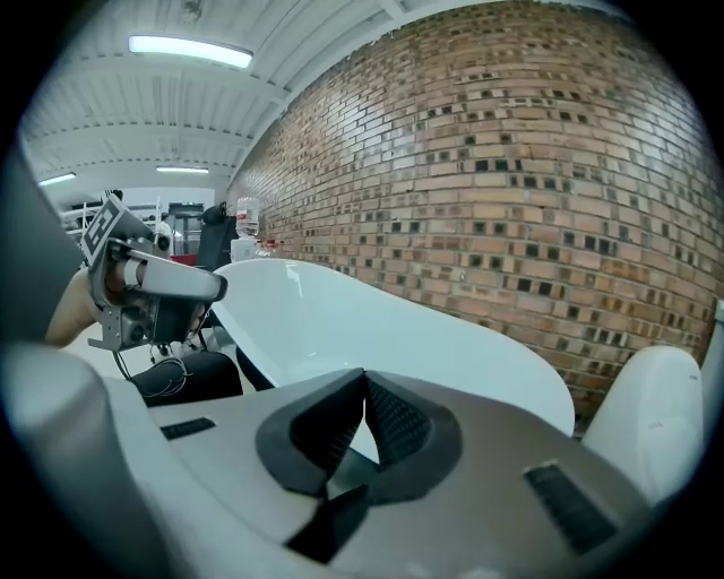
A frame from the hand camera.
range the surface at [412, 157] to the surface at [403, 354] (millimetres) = 859
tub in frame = yes
